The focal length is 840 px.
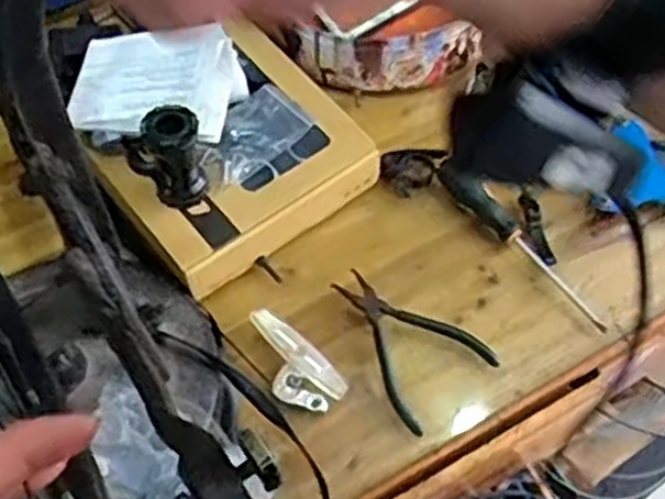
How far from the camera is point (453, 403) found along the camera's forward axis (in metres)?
0.73

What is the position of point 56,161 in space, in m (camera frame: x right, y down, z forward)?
(-0.152, -0.049, 0.467)

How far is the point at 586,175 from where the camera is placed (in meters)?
0.27

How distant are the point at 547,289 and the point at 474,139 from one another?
1.809ft

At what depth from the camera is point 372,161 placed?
80.5cm

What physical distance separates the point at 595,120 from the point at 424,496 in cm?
52.2

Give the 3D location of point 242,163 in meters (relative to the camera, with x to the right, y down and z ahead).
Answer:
(-0.085, -0.081, 0.795)

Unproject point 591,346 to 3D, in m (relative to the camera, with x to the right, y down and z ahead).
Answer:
(0.240, 0.090, 0.766)

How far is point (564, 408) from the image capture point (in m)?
0.77

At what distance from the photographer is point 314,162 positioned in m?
0.80

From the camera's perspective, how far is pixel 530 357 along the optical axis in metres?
0.75

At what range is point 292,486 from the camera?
0.68m

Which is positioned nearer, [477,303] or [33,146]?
[33,146]

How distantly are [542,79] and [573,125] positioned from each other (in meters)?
0.02

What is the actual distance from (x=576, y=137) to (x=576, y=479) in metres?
0.93

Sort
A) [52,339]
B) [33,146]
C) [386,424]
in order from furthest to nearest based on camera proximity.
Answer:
1. [386,424]
2. [52,339]
3. [33,146]

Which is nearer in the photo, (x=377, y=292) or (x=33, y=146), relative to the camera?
(x=33, y=146)

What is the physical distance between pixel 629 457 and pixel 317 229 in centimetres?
57.7

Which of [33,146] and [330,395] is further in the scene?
[330,395]

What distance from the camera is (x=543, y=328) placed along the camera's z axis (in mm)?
767

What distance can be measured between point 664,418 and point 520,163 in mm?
977

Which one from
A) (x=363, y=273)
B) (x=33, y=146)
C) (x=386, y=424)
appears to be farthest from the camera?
(x=363, y=273)

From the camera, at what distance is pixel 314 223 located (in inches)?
32.22
